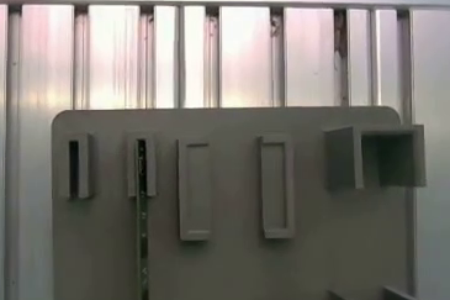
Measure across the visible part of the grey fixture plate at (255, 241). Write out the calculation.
True size ≈ 20.7 cm
Opposite edges: (55, 273), (407, 268)
Apparent size = sqrt((407 - 55)^2 + (273 - 268)^2) = 352 px
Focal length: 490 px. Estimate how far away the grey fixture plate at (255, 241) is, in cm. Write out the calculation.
Distance = focal length * true size / apparent size = 490 * 20.7 / 352 = 28.8 cm
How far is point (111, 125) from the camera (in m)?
0.284
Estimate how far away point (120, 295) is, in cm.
28.0
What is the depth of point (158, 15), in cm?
29.7
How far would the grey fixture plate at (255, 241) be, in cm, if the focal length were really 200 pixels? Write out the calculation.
Distance = focal length * true size / apparent size = 200 * 20.7 / 352 = 11.8 cm
